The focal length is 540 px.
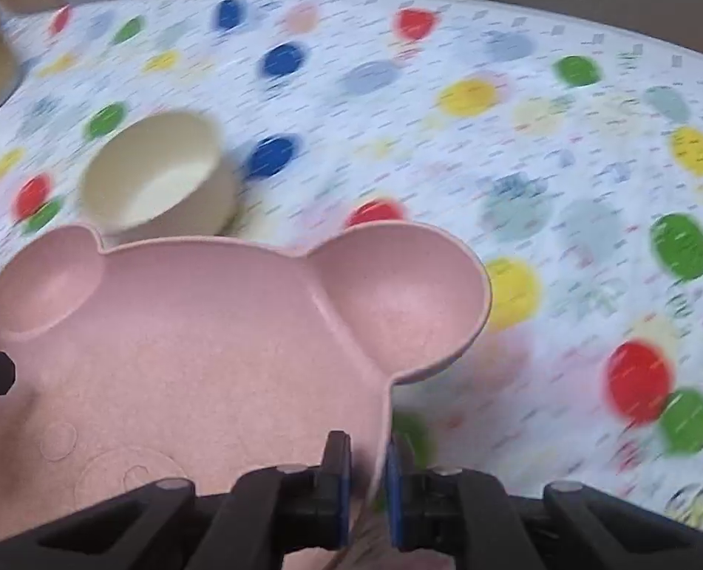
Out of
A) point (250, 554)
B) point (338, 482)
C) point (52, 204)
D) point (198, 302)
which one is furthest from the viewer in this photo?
point (52, 204)

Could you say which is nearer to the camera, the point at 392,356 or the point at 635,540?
the point at 635,540

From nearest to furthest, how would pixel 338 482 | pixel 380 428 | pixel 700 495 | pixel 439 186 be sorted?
pixel 338 482, pixel 380 428, pixel 700 495, pixel 439 186

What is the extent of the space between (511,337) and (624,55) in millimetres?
303

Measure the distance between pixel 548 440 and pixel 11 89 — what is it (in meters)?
0.708

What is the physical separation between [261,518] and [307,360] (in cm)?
10.2

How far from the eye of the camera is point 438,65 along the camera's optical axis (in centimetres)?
43.7

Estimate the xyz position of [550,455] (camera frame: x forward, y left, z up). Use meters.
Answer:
(0.257, -0.101, -0.086)

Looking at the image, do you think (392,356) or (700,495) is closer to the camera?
(392,356)

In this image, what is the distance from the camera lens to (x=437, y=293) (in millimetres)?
175

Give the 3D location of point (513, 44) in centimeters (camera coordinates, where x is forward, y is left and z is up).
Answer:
(43.8, -14.0, 21.4)

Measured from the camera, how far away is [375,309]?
0.181 meters

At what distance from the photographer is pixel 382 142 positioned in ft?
1.299

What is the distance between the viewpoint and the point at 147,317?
0.203 m

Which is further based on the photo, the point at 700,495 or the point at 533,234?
the point at 533,234

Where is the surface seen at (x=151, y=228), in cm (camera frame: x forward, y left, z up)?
(32.4, 12.3, 3.6)

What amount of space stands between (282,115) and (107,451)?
1.055 feet

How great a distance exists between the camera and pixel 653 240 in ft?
1.033

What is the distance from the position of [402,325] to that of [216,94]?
0.373 metres

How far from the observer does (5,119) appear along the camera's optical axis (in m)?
0.523

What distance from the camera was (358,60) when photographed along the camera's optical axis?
1.503 feet

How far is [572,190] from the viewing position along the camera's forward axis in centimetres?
34.6

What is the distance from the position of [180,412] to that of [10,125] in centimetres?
52.1
